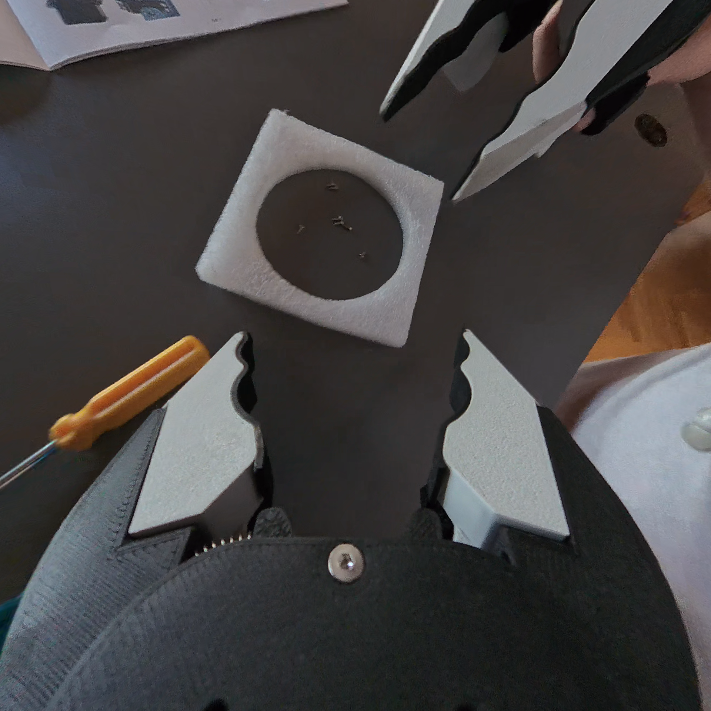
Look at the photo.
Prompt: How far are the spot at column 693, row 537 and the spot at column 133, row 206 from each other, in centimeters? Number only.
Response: 31.9

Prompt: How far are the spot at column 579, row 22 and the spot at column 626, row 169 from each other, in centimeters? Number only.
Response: 18.1

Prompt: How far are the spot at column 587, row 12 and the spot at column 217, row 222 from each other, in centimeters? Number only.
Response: 19.3

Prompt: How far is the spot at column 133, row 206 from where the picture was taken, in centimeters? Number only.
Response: 16.5

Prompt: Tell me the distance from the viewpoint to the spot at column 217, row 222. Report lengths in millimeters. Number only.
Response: 162

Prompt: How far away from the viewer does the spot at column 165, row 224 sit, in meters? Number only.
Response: 0.166

